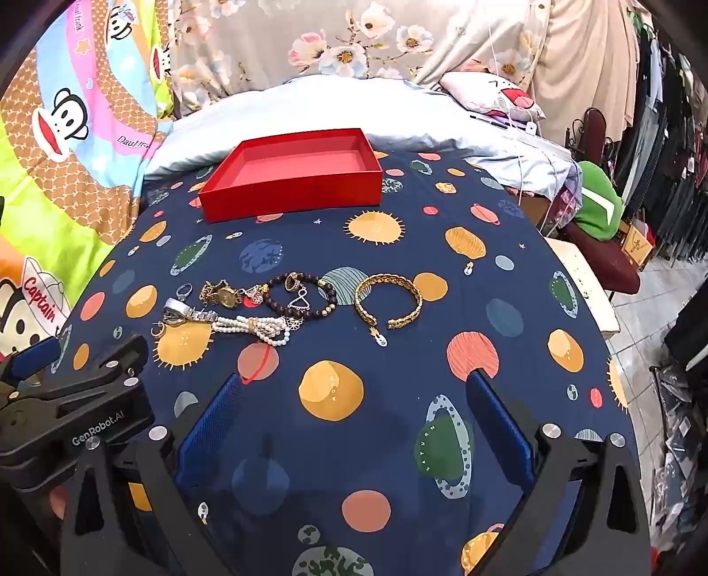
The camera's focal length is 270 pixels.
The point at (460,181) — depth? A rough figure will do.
17 inches
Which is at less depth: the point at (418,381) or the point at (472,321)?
the point at (418,381)
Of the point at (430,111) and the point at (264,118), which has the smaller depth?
the point at (264,118)
